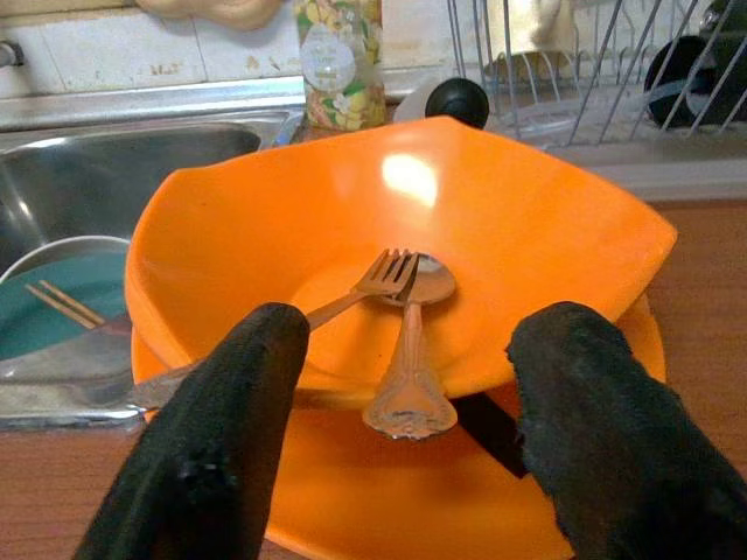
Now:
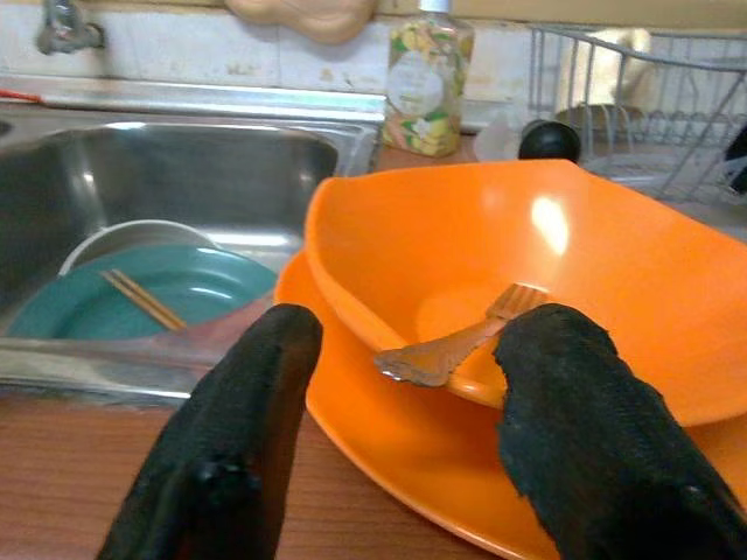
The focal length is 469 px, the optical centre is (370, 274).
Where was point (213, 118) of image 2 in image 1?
[139, 122]
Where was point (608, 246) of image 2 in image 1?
[485, 202]
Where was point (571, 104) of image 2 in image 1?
[492, 57]
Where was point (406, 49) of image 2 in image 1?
[311, 23]
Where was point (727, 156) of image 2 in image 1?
[646, 90]
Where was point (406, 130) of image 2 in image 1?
[328, 107]
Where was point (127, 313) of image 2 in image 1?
[60, 331]
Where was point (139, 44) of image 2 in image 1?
[58, 56]
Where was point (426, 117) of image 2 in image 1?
[344, 91]
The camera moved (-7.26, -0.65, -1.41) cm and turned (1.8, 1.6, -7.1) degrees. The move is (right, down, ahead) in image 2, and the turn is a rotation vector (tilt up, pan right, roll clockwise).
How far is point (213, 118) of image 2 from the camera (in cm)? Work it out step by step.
Match in image 1: (139, 122)
Lens distortion: small
Corrected for the turn = (139, 122) rotated by (-1.8, -1.6, 7.1) degrees = (145, 108)
Parallax in x = 145 − 213 = -68 px
Pixels from centre = 145 − 370 = -225 px
Depth = (focal length × move right − pixels from centre × move ahead) / parallax = (469 × (-7.26) − (-225) × (-1.41)) / (-68) = (-3404.94 − 317.25) / (-68) = -3722.19 / (-68) = 54.7 cm
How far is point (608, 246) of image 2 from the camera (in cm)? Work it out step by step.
Match in image 1: (485, 202)
Lens distortion: small
Corrected for the turn = (485, 202) rotated by (-1.8, -1.6, 7.1) degrees = (478, 231)
Parallax in x = 478 − 608 = -130 px
Pixels from centre = 478 − 370 = 108 px
Depth = (focal length × move right − pixels from centre × move ahead) / parallax = (469 × (-7.26) − 108 × (-1.41)) / (-130) = (-3404.94 − (-152.28)) / (-130) = -3252.66 / (-130) = 25.0 cm
